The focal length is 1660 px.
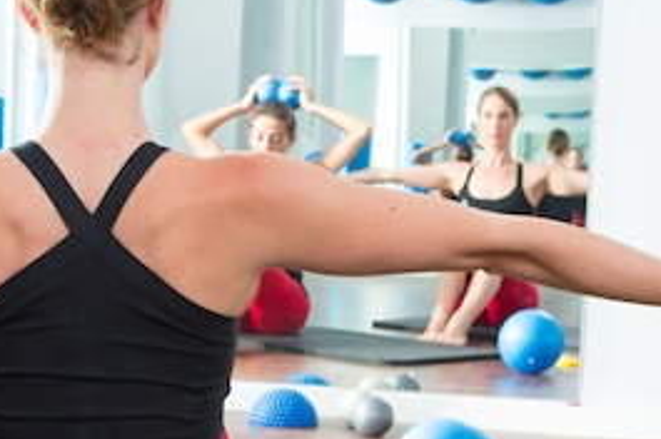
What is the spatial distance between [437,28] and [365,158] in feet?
1.69

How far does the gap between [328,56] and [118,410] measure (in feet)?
12.7

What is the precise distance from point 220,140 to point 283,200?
4066mm

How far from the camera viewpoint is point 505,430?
18.0 feet

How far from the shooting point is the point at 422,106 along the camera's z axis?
5544 millimetres

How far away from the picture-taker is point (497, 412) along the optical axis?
553 centimetres

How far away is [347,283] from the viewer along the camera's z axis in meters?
6.20

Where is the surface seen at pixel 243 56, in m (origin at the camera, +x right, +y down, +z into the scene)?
(-0.30, -0.56, 5.78)

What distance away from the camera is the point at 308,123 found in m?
5.69

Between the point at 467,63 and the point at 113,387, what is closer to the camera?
the point at 113,387

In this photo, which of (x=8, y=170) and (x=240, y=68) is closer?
(x=8, y=170)

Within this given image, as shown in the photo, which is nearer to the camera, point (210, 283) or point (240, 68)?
point (210, 283)

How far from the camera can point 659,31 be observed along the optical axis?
5472 mm

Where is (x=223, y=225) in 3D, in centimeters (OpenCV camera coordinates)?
(-12, 1, 183)

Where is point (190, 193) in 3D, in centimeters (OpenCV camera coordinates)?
(-15, -3, 182)

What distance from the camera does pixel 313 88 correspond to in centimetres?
565

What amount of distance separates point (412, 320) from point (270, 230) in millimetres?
4424

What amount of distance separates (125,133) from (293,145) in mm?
3848

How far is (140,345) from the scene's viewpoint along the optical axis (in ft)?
6.00

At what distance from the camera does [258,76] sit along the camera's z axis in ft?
18.9

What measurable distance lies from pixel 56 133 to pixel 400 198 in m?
0.39
